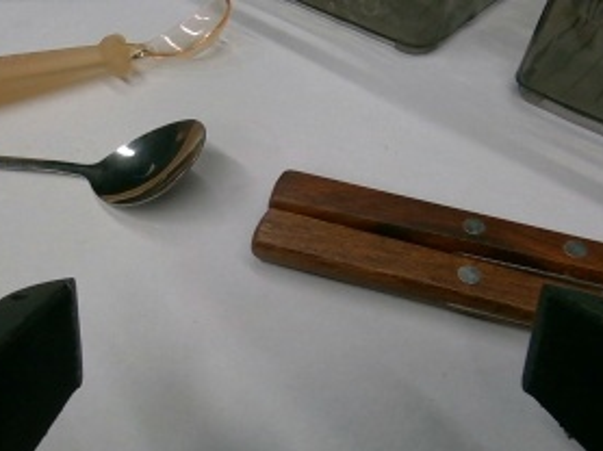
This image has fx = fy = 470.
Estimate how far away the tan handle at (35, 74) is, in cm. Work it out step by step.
True size ≈ 1.7 cm
Edges: (32, 53), (39, 94)
Size in pixels = √((39 - 32)² + (94 - 53)²) = 42 px
Depth = focal length · true size / size in pixels = 470 · 1.7 / 42 = 19.0 cm
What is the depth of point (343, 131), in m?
0.18
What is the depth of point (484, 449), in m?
0.11
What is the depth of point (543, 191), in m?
0.15
